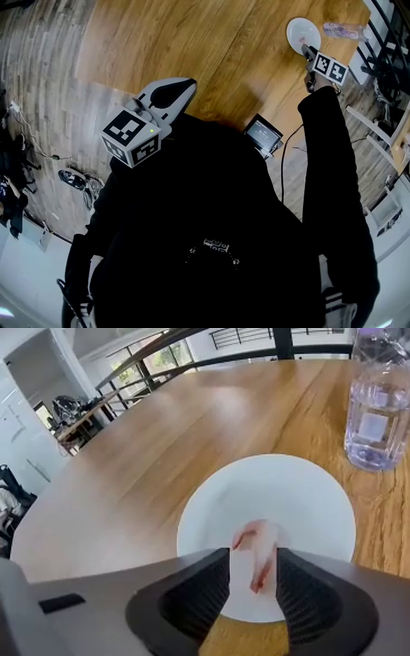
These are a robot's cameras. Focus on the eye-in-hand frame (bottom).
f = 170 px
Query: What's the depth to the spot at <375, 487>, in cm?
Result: Maybe 11.1 centimetres.
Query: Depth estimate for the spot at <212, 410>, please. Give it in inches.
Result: Maybe 13.2 inches.
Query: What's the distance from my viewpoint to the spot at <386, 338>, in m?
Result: It's 0.052 metres away.
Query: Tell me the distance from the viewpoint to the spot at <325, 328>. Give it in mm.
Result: Roughly 2631 millimetres.
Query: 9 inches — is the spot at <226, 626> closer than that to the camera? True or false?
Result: True
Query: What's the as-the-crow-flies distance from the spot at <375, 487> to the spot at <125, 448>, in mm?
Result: Around 473 millimetres.
